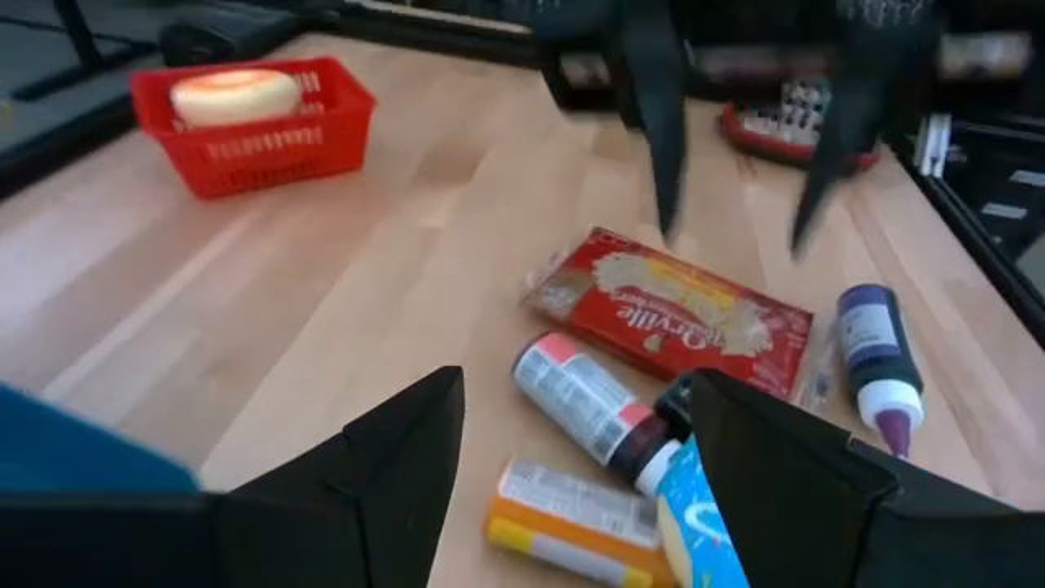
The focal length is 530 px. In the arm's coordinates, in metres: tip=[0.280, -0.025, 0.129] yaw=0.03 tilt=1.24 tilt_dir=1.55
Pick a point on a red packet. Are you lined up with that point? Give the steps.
Red packet: pixel (670, 319)
Going straight down, the gripper lands: below the image
Offset right in the image ≈ 0.090 m
Offset up in the image ≈ 0.162 m
Image right, in the arm's axes = (cos(yaw), sin(yaw)) = (cos(0.03), sin(0.03)) = (1.000, 0.030)
Image up, in the arm's axes = (-sin(yaw), cos(yaw)) = (-0.030, 1.000)
Move = offset right · image right + offset up · image up = 0.090 · (1.000, 0.030) + 0.162 · (-0.030, 1.000) = (0.085, 0.165) m
Goal = tip + move = (0.280, -0.025) + (0.085, 0.165) = (0.365, 0.140) m
Distance to move = √(0.085² + 0.165²) = 0.186 m
Lined up (within 0.02 m)? 0.186 ≥ 0.02, so no
